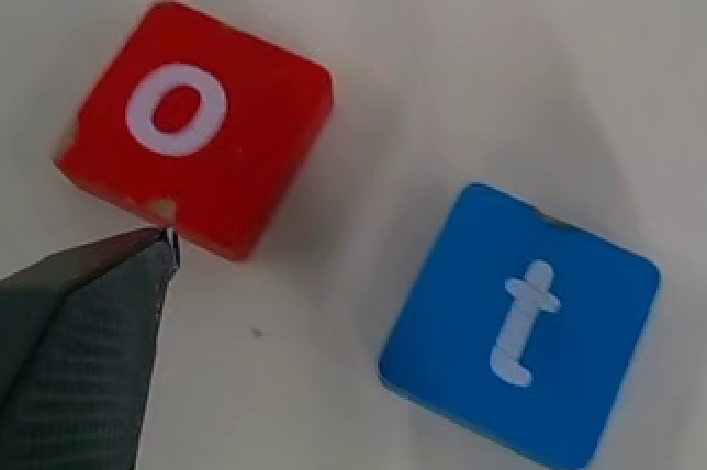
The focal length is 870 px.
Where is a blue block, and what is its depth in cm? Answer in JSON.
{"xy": [523, 317], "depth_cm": 12.3}
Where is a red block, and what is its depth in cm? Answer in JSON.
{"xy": [203, 119], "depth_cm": 13.1}
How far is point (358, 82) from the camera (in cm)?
15.5
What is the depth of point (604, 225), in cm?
14.7
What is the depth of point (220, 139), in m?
0.131
